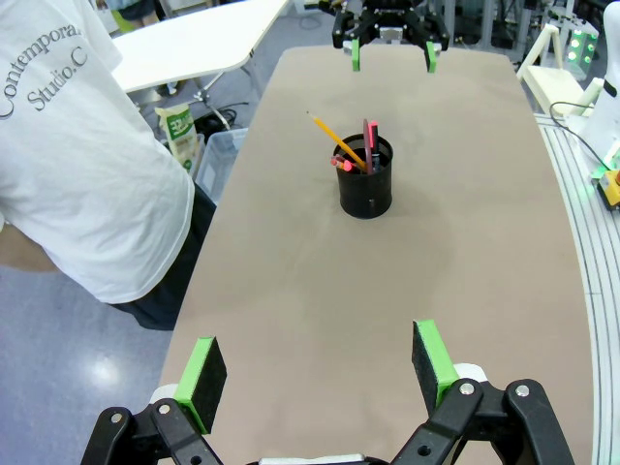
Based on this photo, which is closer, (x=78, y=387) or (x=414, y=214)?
(x=414, y=214)

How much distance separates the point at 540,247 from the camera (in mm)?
456

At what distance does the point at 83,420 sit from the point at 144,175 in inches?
58.54

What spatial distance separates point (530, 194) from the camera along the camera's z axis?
50.7cm

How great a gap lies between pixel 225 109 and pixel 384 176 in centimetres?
214.9

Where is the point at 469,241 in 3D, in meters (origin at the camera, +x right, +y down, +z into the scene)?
(0.231, 0.002, 0.483)

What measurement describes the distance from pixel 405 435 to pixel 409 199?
34.7 cm

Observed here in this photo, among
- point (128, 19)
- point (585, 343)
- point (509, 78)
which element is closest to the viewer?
point (585, 343)

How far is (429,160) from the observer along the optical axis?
0.574 m

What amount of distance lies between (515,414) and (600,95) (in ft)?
2.961

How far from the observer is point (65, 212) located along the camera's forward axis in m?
0.473

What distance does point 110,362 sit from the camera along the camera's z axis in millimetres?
1461

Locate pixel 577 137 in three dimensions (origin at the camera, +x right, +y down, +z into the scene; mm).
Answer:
(684, -266, 694)

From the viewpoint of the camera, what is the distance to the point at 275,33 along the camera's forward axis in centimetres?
287.1

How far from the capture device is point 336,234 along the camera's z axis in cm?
52.5

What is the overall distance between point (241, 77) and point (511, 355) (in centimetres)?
270.1

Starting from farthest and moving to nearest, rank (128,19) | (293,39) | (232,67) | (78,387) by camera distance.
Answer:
1. (293,39)
2. (128,19)
3. (78,387)
4. (232,67)

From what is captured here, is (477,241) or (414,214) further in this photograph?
(414,214)

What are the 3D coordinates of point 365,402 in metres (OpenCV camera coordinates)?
(0.065, 0.196, 0.392)

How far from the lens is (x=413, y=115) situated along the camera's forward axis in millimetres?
641

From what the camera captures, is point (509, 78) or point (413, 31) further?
point (509, 78)

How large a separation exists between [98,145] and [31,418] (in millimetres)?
1888

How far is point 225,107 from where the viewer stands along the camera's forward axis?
2.351 metres
